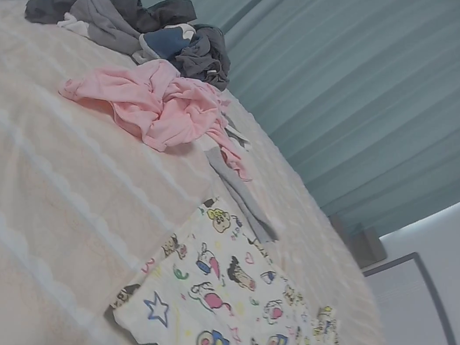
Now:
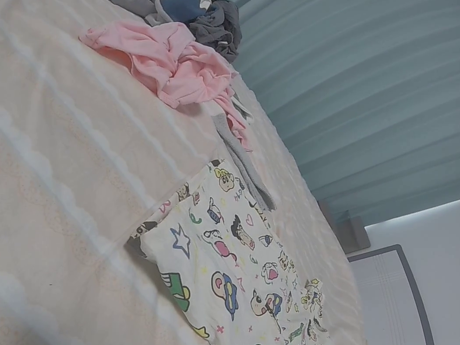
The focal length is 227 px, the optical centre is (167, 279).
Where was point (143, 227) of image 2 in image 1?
[124, 292]
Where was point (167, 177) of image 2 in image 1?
[153, 231]
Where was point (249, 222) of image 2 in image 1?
[249, 261]
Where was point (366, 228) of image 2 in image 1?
[380, 239]
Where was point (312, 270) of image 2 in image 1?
[325, 295]
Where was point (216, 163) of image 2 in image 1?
[209, 203]
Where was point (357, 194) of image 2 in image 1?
[369, 205]
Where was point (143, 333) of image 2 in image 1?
out of view
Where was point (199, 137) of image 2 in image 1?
[190, 178]
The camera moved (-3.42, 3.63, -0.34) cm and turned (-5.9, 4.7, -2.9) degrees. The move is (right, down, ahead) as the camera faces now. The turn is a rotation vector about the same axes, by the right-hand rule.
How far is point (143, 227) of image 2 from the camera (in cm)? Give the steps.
In image 1: (124, 292)
Lens distortion: small
Without the rotation = (124, 292) rotated by (5.9, -4.7, 2.9) degrees = (104, 266)
Parallax in x = 104 - 143 = -39 px
Pixels from centre = 104 - 167 = -63 px
Depth = (focal length · move right - pixels from centre · move ahead) / parallax = (227 · (-3.42) - (-63) · (-0.34)) / (-39) = (-776.34 - 21.42) / (-39) = -797.76 / (-39) = 20.5 cm
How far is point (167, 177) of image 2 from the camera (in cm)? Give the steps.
In image 1: (153, 231)
Lens distortion: too large to triangulate
Estimated depth ≈ 25.4 cm
